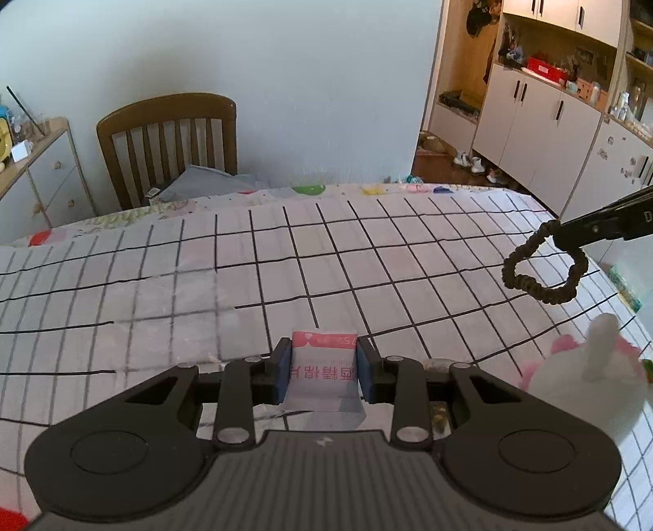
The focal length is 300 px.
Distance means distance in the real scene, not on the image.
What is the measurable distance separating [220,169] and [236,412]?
0.884m

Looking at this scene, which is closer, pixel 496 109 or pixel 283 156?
pixel 283 156

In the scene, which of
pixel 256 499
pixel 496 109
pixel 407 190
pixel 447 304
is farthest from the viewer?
pixel 496 109

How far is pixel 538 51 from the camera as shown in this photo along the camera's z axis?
143.9cm

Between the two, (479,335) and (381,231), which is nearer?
(479,335)

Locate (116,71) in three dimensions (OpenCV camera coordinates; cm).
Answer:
(-62.1, -60.1, 60.6)

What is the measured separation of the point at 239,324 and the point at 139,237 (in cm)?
16.9

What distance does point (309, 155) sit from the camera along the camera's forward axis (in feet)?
3.467

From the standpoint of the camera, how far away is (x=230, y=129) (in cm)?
73.3

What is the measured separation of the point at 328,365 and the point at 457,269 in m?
0.200

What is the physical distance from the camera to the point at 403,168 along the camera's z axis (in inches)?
48.30

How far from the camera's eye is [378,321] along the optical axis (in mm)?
241

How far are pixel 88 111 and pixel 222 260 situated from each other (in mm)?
892

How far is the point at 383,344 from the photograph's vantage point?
226mm

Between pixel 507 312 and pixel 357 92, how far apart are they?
0.948 metres

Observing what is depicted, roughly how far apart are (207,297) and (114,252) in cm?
13.5

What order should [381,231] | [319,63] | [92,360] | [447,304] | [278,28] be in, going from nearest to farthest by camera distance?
[92,360]
[447,304]
[381,231]
[278,28]
[319,63]

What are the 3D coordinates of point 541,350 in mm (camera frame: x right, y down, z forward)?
(202, 72, 224)

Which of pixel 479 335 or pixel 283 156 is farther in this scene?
pixel 283 156

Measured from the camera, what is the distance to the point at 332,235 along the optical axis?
0.312 metres

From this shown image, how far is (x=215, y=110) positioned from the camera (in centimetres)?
69.5

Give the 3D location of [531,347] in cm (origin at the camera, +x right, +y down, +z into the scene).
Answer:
(19.0, 6.9, 22.6)

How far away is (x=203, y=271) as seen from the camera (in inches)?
10.40
